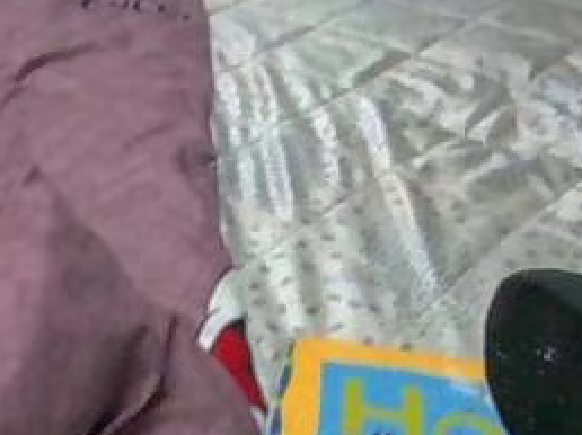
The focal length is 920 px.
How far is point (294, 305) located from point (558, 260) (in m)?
0.158

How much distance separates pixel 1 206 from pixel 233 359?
0.135 metres

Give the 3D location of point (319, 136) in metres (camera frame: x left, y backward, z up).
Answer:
(-0.018, -0.663, 0.058)

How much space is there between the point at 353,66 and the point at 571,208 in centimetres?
23.6

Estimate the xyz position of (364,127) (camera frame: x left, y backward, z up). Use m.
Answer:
(-0.051, -0.679, 0.066)

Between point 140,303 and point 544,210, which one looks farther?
point 544,210

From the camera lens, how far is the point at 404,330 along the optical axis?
1.623 feet

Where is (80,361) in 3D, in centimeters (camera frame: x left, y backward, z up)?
(8.2, -34.5, -5.6)

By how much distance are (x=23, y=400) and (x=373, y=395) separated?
0.184m

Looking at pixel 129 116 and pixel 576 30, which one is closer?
pixel 129 116

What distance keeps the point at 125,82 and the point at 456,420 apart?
360 millimetres

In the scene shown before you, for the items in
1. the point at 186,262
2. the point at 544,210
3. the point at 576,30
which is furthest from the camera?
the point at 576,30

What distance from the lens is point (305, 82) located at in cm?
73.5

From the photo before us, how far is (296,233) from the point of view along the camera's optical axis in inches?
22.15

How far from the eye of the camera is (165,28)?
764 millimetres

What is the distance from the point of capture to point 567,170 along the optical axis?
640mm

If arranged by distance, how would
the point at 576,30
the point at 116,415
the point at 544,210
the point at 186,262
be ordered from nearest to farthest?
1. the point at 116,415
2. the point at 186,262
3. the point at 544,210
4. the point at 576,30

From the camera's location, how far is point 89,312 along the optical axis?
360 millimetres

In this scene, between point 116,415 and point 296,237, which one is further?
point 296,237

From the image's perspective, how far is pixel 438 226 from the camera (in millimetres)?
575

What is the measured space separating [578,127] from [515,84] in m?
0.073

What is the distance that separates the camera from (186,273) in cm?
47.8

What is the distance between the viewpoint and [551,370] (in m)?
0.094
